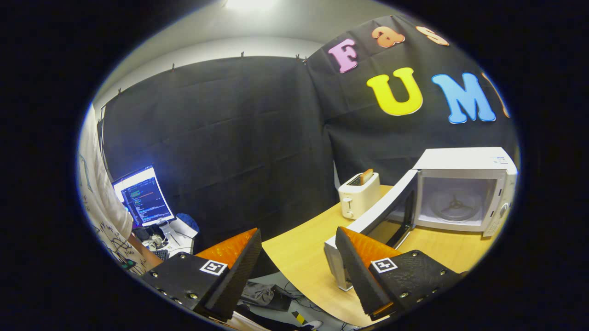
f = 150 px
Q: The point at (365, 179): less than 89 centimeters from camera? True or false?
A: True.
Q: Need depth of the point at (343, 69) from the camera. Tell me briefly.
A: 81.5 centimeters, roughly.
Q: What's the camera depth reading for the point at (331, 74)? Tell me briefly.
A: Roughly 92.0 centimeters.
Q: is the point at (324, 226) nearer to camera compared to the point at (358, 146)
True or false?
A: True.
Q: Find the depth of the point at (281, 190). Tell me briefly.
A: Looks like 99.0 centimeters.
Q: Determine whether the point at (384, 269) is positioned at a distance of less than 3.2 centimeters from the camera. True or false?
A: False.
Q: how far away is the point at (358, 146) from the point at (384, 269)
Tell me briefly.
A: I'd say 101.9 centimeters.
